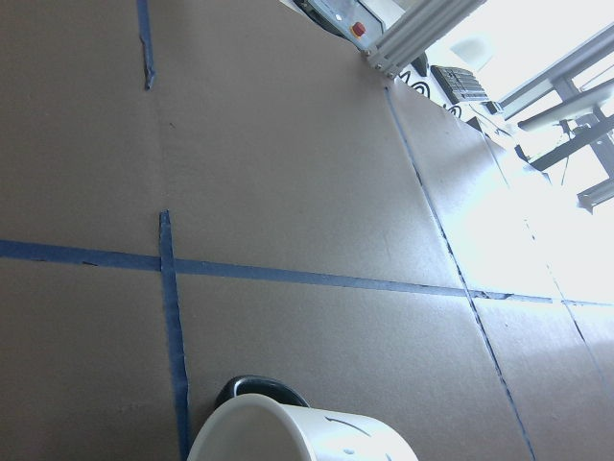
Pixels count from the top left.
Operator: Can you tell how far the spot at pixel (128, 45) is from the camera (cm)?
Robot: about 34.4cm
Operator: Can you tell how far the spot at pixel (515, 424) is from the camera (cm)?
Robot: about 48.0cm
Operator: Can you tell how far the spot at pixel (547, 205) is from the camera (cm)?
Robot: about 107.6cm
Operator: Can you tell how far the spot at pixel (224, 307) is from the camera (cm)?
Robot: about 29.1cm
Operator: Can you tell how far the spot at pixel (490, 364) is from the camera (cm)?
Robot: about 50.4cm
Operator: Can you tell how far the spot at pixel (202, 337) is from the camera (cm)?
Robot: about 27.0cm
